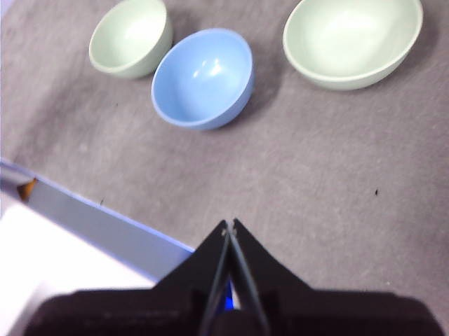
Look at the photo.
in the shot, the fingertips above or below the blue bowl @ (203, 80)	Below
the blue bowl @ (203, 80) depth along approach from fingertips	34.2 cm
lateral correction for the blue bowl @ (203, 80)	Left
